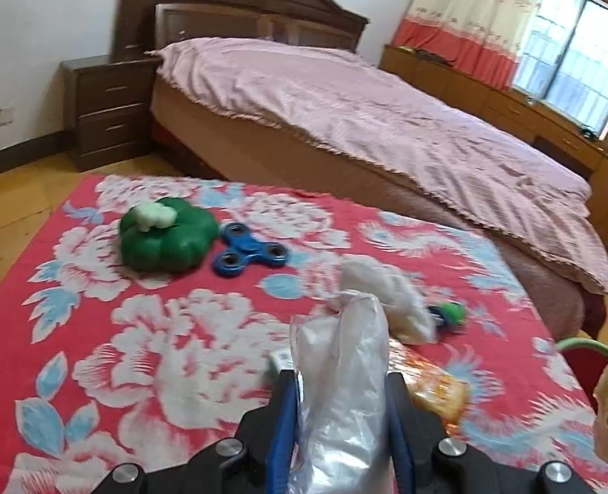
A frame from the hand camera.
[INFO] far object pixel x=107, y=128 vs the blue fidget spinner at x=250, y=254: Pixel x=107, y=128
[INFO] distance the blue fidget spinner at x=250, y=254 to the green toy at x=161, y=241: 0.081 m
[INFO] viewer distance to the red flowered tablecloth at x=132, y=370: 0.203 m
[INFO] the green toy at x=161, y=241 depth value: 0.275 m
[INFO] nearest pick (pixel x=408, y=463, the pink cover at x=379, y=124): Pixel x=408, y=463
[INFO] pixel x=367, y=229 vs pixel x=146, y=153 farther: Pixel x=146, y=153
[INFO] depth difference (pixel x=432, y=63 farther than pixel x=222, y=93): 1.644 m
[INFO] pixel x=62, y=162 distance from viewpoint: 1.479 m
